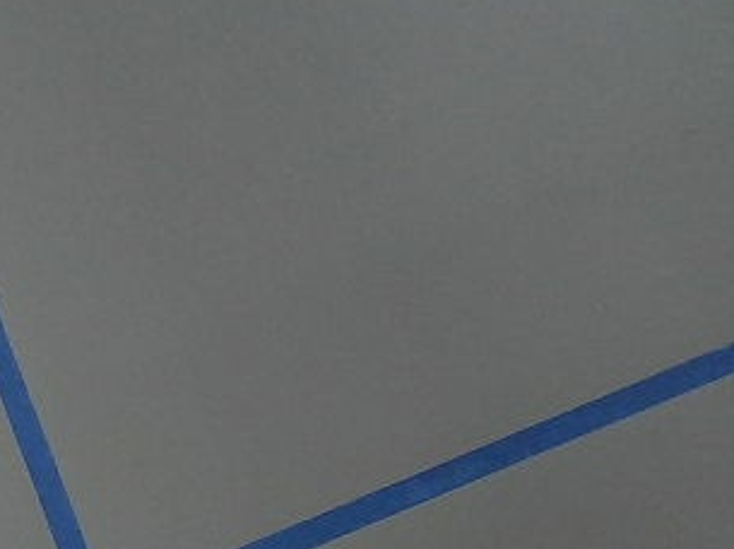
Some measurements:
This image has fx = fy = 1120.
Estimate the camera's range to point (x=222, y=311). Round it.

16 inches.

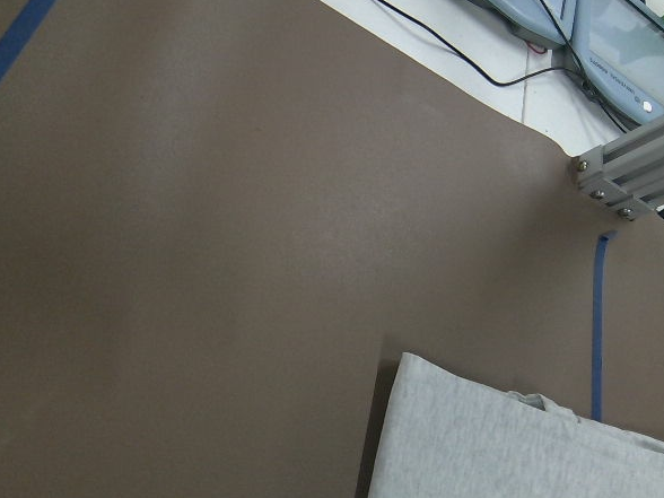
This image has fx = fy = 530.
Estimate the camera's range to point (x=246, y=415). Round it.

10 inches.

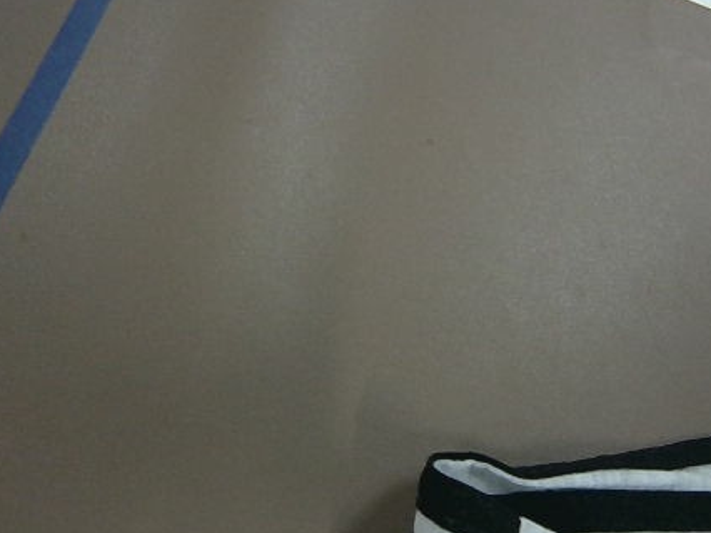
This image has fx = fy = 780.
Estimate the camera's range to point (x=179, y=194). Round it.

10 inches.

